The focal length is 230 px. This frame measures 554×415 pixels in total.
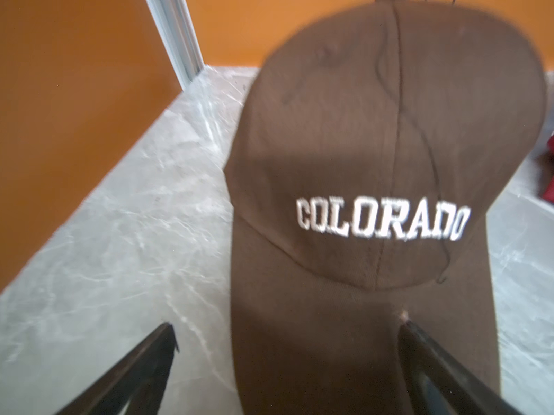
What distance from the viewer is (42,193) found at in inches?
9.03

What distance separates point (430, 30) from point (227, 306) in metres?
0.177

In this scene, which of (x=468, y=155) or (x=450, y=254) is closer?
(x=468, y=155)

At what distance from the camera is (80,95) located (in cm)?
26.2

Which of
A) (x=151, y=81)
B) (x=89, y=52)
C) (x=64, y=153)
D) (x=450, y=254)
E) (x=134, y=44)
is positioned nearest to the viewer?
(x=450, y=254)

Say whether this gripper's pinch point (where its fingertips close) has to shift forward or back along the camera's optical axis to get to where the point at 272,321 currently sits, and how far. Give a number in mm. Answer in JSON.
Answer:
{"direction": "forward", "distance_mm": 30}

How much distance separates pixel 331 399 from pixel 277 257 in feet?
0.217

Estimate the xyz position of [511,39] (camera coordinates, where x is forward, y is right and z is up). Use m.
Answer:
(0.089, 0.096, 0.064)

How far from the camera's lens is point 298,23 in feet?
1.175

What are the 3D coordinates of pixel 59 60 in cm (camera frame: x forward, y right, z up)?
(24.2, -21.8, 13.9)

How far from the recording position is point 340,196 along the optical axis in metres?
0.095

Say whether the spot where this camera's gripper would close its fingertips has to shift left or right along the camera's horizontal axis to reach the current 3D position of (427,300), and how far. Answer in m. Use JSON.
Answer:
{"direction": "right", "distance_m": 0.069}

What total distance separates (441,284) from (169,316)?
16.8cm

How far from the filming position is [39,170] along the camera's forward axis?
0.746ft

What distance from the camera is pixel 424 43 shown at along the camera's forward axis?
83 mm

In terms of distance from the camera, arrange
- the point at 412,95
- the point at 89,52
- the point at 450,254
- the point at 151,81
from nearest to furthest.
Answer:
the point at 412,95 → the point at 450,254 → the point at 89,52 → the point at 151,81

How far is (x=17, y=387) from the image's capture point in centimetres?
15.1

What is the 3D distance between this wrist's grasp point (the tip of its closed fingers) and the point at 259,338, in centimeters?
4.0

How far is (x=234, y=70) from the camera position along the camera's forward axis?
39.5 cm

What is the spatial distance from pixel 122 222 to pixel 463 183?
0.828ft

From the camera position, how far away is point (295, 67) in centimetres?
10.3

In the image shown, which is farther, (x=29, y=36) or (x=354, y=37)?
(x=29, y=36)

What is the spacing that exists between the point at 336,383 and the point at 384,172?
90 mm

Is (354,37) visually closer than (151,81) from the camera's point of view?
Yes

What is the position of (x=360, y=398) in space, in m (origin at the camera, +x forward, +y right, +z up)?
(0.101, 0.037, -0.078)

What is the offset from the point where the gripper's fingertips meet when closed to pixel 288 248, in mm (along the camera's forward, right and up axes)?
(33, 2, 28)

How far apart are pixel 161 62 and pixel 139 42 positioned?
0.048 m
